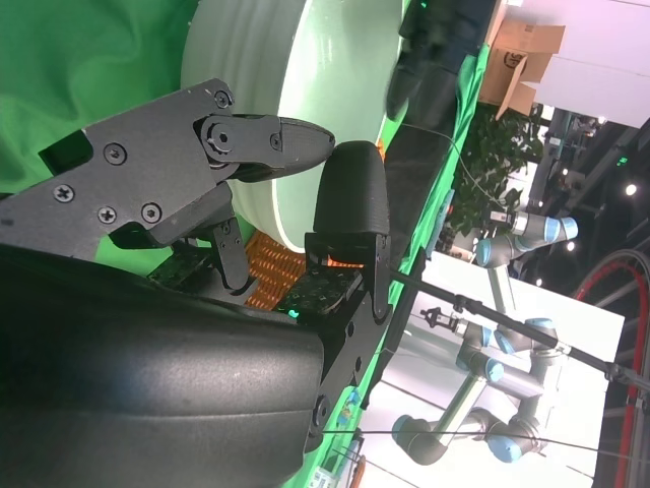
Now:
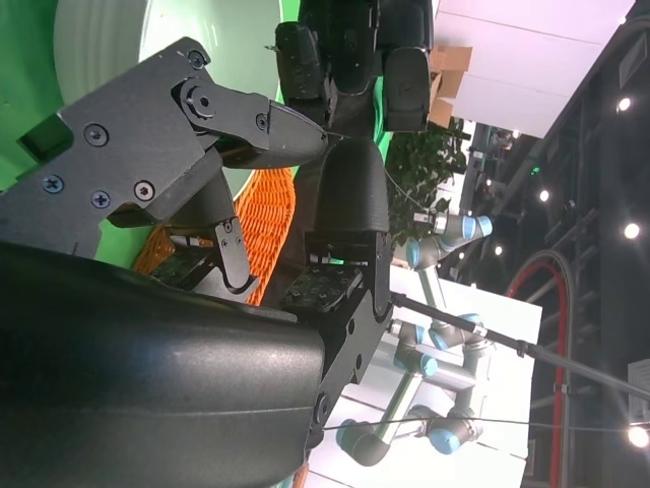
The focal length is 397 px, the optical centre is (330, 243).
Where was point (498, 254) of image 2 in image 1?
[569, 250]
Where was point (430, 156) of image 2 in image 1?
[502, 142]
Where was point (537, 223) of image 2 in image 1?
[619, 219]
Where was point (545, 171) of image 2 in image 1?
[634, 162]
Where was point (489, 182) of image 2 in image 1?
[565, 171]
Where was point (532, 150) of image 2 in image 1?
[620, 139]
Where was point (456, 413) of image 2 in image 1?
[519, 421]
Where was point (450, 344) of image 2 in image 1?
[517, 348]
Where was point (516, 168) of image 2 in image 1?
[599, 157]
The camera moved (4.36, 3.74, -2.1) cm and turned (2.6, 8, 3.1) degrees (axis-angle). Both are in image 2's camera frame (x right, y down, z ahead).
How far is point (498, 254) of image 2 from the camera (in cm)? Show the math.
Same point in image 1: (569, 250)
Lens distortion: small
Without the rotation = (569, 250) rotated by (-2.6, -8, -3.1) degrees = (500, 256)
Shift in x = 500 - 498 = 2 px, too small to triangulate
Depth ≈ 561.1 cm
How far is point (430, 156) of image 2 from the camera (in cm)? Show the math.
Same point in image 1: (502, 142)
Lens distortion: small
Without the rotation = (502, 142) rotated by (-2.6, -8, -3.1) degrees = (433, 158)
Shift in x = 433 - 430 = 3 px, too small to triangulate
Depth ≈ 415.5 cm
